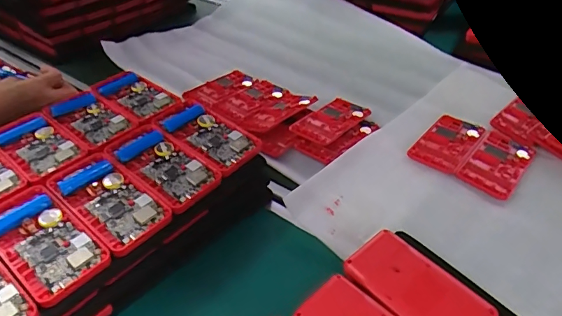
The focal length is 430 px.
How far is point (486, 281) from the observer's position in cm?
38.9

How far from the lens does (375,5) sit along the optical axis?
2.772ft

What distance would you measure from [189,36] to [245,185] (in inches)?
21.50

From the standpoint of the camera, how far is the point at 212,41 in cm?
91.9

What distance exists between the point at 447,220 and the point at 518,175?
13.3 centimetres

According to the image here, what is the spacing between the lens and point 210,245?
0.438 m

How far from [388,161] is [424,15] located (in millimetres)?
434

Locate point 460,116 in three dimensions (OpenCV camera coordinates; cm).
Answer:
(25.1, -5.8, 59.7)

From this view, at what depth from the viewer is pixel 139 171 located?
0.431 meters

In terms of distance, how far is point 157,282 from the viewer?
0.407 meters

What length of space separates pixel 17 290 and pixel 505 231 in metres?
0.449

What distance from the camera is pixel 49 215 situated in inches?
14.94

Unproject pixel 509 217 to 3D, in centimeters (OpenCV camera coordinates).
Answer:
(24.4, 6.4, 45.6)

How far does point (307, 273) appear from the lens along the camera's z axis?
0.434 meters

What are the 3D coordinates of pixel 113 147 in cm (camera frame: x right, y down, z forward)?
(-17.6, -1.1, 44.9)

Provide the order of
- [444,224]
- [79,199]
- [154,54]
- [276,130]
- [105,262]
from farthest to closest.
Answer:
[154,54], [276,130], [444,224], [79,199], [105,262]

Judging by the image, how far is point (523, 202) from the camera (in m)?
0.475

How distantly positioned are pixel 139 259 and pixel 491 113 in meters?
0.494

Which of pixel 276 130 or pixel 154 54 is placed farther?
pixel 154 54

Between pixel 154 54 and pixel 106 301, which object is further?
pixel 154 54

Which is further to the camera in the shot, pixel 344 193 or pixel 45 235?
pixel 344 193

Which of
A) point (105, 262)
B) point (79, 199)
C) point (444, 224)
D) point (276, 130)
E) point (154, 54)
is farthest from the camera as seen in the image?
point (154, 54)

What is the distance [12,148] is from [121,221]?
169mm
